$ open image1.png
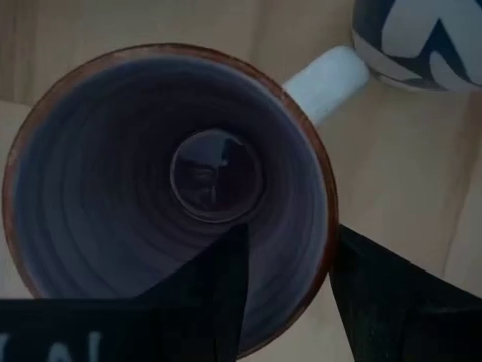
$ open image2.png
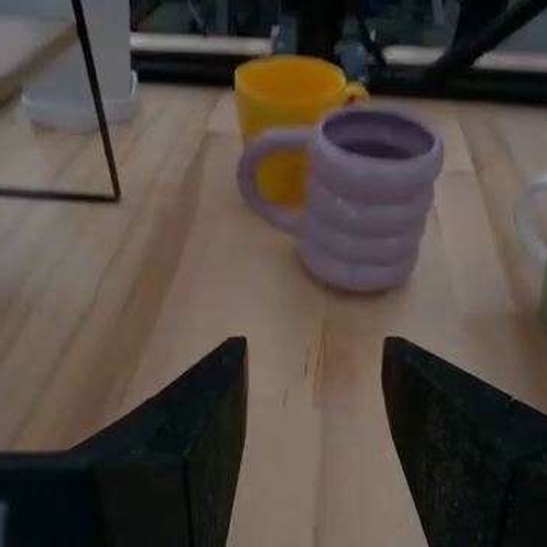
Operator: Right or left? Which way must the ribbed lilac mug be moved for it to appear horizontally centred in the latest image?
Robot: left
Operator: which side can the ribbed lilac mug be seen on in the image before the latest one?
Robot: left
